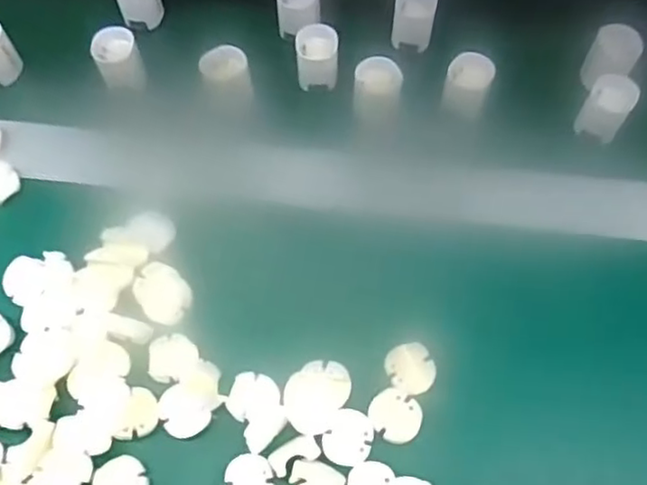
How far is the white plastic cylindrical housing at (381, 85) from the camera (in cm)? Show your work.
Edges: (378, 55), (378, 124)
Actual size ≈ 4.5 cm
Size in pixels = 124 − 55 = 69 px
Focal length ≈ 650 px
Depth = focal length × actual size / size in pixels = 650 × 4.5 / 69 = 42.4 cm
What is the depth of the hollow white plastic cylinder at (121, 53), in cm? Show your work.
Edges: (117, 25), (117, 88)
Actual size ≈ 4.2 cm
Size in pixels = 88 − 25 = 63 px
Depth = focal length × actual size / size in pixels = 650 × 4.2 / 63 = 43.3 cm
